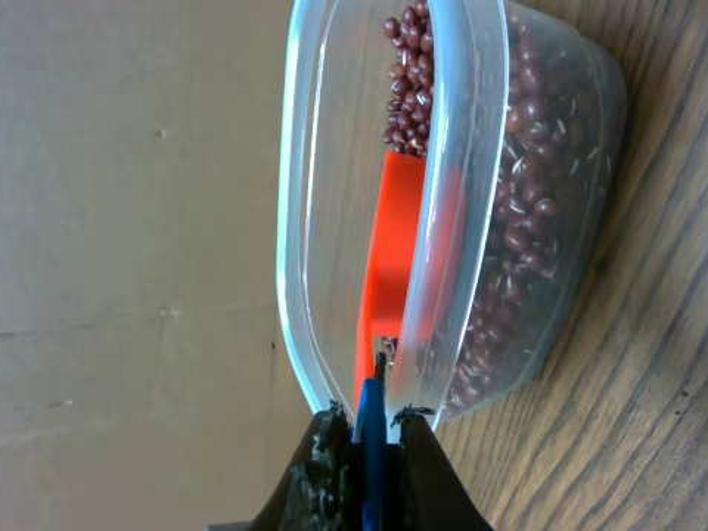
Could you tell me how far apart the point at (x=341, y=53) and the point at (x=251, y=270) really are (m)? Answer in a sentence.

The point at (x=251, y=270) lies at a distance from the point at (x=341, y=53) of about 0.384 meters.

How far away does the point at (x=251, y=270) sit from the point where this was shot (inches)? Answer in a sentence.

The point at (x=251, y=270) is at a depth of 21.1 inches.

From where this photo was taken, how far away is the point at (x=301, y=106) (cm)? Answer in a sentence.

The depth of the point at (x=301, y=106) is 18.6 centimeters.

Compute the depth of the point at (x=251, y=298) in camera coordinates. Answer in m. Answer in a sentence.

The distance from the camera to the point at (x=251, y=298) is 0.553 meters.

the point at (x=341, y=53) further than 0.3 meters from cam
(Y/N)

N

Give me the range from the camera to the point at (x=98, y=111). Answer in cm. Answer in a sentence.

The distance from the camera to the point at (x=98, y=111) is 40.9 centimeters.

